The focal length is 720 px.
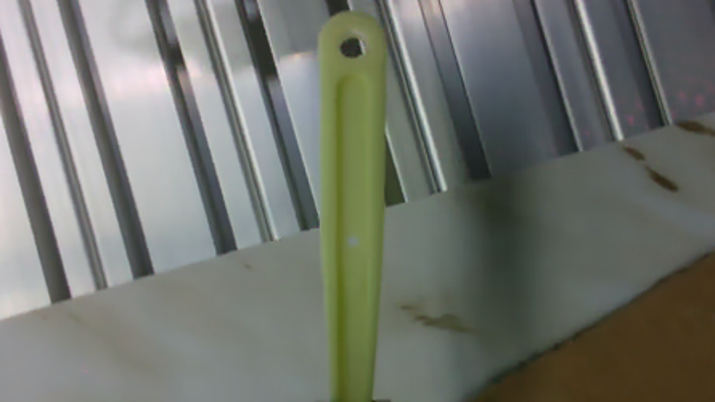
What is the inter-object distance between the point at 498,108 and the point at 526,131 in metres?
0.016

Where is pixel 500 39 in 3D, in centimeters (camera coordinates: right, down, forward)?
(6.4, -7.2, 32.5)

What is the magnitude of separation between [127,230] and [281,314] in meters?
0.081

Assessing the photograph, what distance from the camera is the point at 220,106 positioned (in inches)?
13.08

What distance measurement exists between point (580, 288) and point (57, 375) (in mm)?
238

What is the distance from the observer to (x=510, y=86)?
32.3 cm

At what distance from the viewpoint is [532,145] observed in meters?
0.321

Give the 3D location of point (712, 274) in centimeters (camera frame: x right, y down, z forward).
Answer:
(15.1, 3.1, 30.8)

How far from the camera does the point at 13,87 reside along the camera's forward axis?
339mm

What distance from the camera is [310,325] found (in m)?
0.324

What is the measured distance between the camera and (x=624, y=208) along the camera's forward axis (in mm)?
316

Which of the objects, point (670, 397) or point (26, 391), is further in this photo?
point (26, 391)

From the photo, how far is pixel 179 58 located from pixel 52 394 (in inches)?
6.42

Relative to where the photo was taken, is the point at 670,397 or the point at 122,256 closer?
the point at 670,397

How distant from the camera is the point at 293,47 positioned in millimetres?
331

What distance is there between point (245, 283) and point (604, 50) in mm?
190

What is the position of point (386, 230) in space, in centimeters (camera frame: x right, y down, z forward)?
(1.3, 1.3, 32.3)

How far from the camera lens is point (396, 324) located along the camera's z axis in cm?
32.1

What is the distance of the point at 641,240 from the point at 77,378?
258 millimetres

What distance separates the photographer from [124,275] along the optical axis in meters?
0.332
